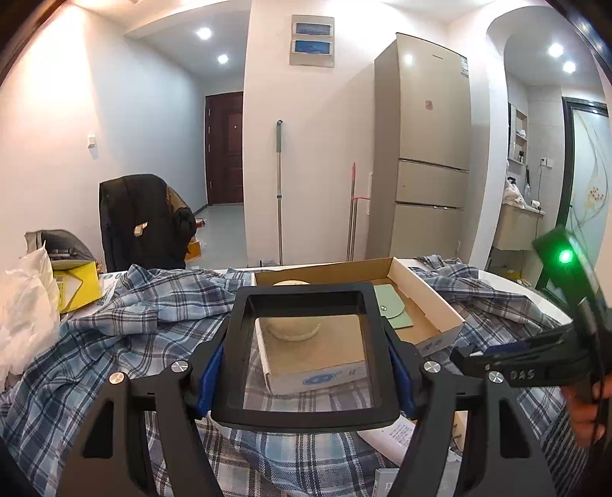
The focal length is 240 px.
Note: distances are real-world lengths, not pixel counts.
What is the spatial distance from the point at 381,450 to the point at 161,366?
9.45 inches

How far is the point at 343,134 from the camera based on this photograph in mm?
1502

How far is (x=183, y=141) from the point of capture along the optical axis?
2.875 m

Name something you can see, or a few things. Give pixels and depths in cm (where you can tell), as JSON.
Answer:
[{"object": "cardboard box", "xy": [424, 290], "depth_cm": 31.6}, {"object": "yellow box", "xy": [77, 281]}]

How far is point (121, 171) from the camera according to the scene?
62.49 inches

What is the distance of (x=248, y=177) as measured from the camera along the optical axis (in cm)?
159.6

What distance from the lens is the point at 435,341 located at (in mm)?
226

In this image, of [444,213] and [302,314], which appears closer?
[302,314]

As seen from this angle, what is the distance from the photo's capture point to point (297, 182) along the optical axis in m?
1.634

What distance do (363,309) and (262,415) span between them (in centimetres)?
6.7

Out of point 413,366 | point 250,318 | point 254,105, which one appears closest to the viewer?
point 413,366

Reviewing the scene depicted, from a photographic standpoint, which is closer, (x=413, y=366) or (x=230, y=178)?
(x=413, y=366)

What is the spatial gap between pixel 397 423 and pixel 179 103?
3849 millimetres

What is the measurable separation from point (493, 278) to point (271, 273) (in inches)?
19.77

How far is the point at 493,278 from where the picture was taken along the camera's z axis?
16.69 inches

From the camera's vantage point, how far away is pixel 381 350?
0.282ft

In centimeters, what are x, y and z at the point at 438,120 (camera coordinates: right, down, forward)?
(76.7, -79.6, 102.3)

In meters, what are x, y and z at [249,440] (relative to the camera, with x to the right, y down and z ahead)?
(-0.046, 0.149, 0.145)
